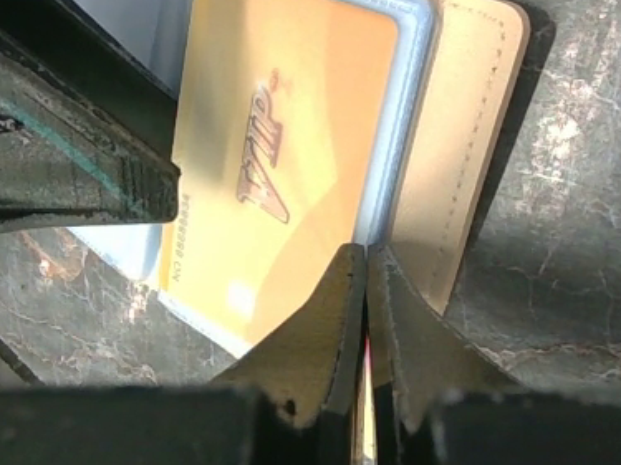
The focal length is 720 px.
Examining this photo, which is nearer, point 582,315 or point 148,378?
point 582,315

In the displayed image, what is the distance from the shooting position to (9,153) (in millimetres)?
147

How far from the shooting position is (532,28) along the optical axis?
0.126 m

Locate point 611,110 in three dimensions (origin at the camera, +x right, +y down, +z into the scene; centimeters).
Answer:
(5.3, -2.1, 11.9)

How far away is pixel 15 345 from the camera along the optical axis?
276 mm

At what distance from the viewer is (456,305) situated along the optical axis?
14.7 centimetres

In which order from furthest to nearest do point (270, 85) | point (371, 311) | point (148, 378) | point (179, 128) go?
point (148, 378), point (179, 128), point (270, 85), point (371, 311)

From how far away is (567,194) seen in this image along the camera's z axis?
127 mm

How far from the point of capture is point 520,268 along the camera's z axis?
0.136 meters

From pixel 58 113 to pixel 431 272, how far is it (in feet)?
0.261

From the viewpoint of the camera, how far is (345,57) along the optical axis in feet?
0.465

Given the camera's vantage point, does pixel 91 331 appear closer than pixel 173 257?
No

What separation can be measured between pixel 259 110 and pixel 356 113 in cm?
2.6

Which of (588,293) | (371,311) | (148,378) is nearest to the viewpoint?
(371,311)

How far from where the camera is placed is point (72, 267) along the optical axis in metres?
0.242

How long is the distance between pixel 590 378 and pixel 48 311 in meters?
0.188

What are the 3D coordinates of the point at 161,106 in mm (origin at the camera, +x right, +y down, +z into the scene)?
(-36, -31, 175)

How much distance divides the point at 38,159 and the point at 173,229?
0.044 m

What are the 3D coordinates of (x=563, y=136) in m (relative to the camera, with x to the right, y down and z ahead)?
(0.046, -0.017, 0.126)

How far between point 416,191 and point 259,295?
1.98 inches

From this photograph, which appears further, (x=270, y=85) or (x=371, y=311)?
(x=270, y=85)

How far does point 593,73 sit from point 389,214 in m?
0.048

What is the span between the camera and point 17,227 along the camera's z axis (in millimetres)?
156
